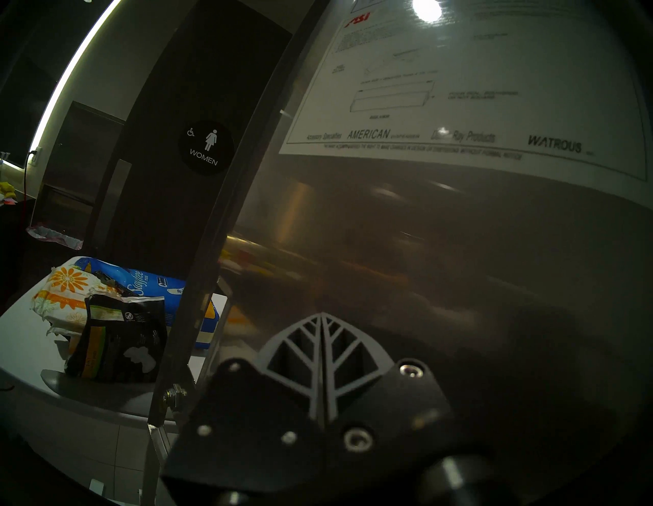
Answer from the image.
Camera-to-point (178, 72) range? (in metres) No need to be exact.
1.1 m
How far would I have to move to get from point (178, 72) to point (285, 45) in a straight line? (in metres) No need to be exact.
0.7 m
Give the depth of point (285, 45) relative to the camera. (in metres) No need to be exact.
1.4 m
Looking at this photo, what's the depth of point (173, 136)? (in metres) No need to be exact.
1.2 m
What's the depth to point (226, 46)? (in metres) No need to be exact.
1.2 m
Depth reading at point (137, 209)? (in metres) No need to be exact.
1.2 m
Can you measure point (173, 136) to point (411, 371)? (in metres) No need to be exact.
1.5 m
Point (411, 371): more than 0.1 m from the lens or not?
no
